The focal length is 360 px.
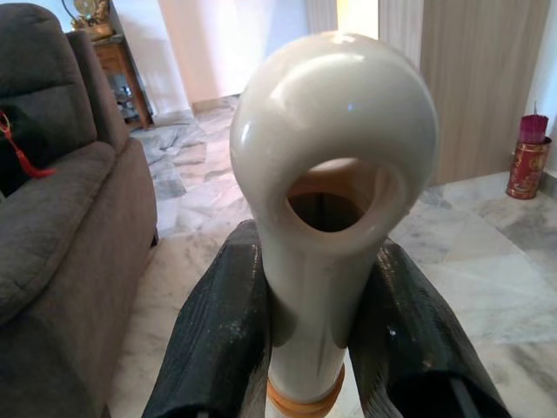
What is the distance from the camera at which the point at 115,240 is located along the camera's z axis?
91.7 centimetres

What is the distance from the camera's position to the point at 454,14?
3.604ft

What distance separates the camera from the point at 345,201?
6.1cm

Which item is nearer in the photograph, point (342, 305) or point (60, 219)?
point (342, 305)

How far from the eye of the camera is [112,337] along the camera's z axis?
2.813ft

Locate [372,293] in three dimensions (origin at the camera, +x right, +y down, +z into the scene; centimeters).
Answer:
(1.7, 1.6, 6.7)

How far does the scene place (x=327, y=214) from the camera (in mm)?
62

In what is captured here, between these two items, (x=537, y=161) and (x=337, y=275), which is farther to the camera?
(x=537, y=161)

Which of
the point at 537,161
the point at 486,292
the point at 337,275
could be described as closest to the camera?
the point at 337,275

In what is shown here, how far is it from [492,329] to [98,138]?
1.20m

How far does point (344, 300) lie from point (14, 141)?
1.04 metres

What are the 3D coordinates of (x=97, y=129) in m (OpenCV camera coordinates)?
(-0.548, -0.231, 1.043)

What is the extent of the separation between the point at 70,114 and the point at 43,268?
45.5 cm

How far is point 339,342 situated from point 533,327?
104.5cm

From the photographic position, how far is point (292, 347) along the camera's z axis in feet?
0.26

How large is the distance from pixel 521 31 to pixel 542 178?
51.7 cm

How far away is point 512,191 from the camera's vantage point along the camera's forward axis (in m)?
1.31

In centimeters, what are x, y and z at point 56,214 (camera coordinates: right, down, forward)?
(-51.1, 1.6, 79.5)

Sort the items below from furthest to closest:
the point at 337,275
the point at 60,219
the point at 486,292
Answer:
1. the point at 486,292
2. the point at 60,219
3. the point at 337,275

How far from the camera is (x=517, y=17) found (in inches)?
44.47

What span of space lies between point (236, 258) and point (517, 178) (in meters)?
1.48

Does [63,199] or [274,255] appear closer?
[274,255]

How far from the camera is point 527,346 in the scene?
0.85 meters
